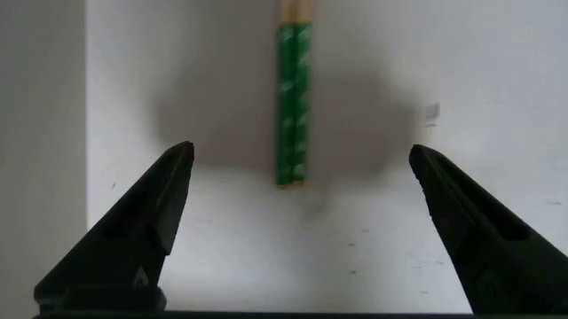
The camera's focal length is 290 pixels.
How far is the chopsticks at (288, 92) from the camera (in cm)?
14.0
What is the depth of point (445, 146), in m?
0.147
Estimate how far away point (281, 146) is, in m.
0.142
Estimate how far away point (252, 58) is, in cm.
13.7
